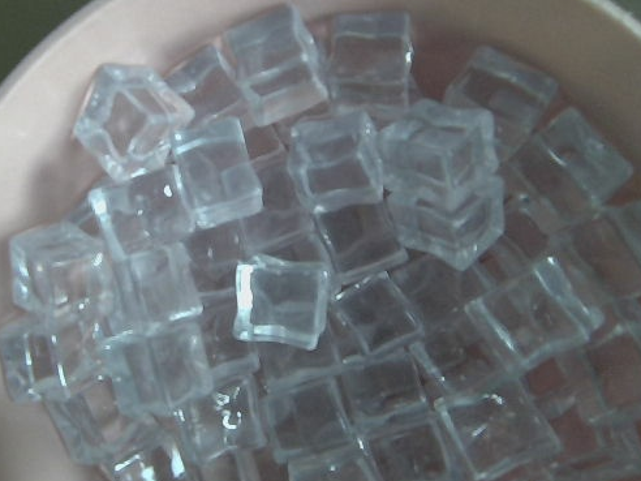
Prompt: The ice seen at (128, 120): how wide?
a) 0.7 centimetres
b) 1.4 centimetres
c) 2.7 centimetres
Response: c) 2.7 centimetres

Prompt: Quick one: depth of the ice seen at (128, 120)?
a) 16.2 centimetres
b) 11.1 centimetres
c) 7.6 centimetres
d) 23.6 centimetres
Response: a) 16.2 centimetres

